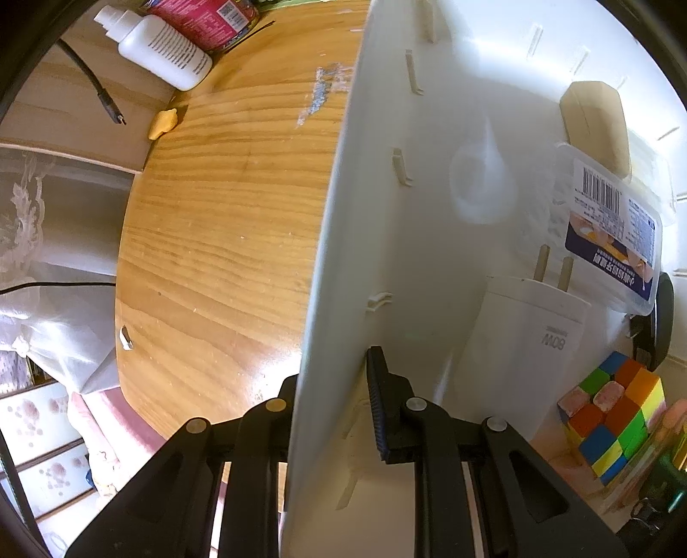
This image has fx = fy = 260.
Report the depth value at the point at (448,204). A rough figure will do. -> roughly 0.13 meters
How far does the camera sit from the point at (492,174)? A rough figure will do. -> roughly 0.12 meters
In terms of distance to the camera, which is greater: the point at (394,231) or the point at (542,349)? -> the point at (394,231)
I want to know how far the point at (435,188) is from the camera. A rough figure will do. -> roughly 0.13 meters
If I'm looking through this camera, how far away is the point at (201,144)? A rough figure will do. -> roughly 0.17 meters
